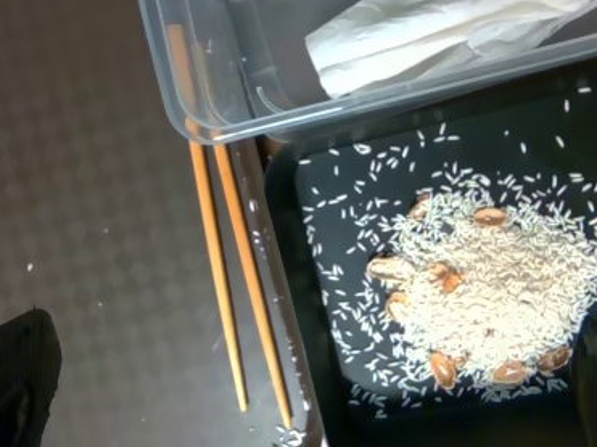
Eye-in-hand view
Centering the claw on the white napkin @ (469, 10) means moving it 80mm to the right and 34mm up.
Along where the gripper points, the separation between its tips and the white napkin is 203mm.
